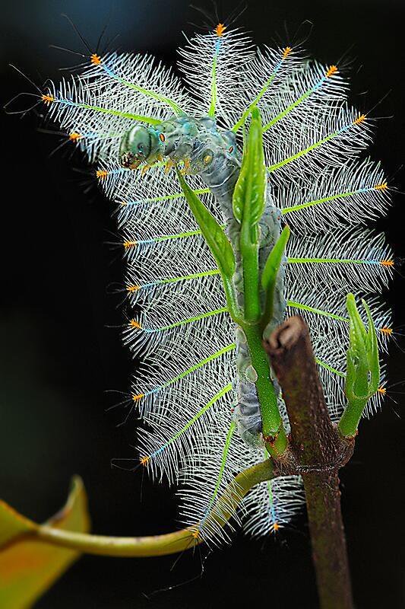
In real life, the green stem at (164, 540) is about 1in long.
